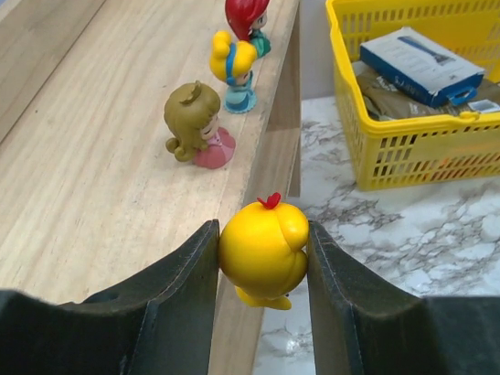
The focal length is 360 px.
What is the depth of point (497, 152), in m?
0.614
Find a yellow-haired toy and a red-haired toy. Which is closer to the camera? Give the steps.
Yellow-haired toy: at (233, 58), depth ≈ 22.9 cm
Red-haired toy: at (247, 2), depth ≈ 26.1 cm
Compare the depths: 22.9 < 26.1
Closer: yellow-haired toy
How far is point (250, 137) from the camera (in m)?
0.254
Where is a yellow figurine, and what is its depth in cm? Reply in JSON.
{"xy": [263, 260], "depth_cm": 12.5}
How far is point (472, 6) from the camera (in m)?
0.685
